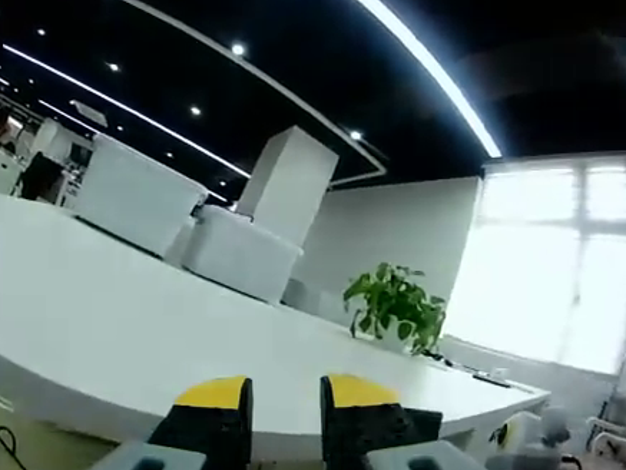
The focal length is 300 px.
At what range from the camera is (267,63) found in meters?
2.772

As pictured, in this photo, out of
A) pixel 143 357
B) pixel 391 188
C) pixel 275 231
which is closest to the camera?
pixel 143 357

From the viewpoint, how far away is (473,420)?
1.040 ft

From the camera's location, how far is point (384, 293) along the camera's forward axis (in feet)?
3.454

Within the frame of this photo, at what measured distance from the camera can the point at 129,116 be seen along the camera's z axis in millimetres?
4374

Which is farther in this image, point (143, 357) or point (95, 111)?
point (95, 111)

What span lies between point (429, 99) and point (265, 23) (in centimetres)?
168.3

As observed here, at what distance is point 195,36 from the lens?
7.831 feet

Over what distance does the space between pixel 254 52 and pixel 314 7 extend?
0.925 m

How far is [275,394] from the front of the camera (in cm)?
20.4

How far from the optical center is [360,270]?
3.674 m

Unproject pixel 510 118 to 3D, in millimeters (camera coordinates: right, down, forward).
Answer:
(1841, -1044, 2183)

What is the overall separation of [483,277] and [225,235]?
93.82 inches

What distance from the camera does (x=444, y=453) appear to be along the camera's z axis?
0.164 feet

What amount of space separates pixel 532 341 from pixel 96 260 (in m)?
2.631

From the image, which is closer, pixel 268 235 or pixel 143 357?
pixel 143 357

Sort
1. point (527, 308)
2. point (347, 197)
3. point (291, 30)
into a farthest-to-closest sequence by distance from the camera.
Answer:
point (347, 197) > point (291, 30) > point (527, 308)

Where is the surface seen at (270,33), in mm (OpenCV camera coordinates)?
(-365, -1897, 2370)

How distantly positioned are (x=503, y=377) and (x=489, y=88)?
215.8 centimetres

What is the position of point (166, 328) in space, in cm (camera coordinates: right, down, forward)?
(-13.2, 8.7, 24.4)

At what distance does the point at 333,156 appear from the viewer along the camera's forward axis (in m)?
3.714

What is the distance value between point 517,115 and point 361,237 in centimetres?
245.2

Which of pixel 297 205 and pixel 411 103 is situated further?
pixel 297 205
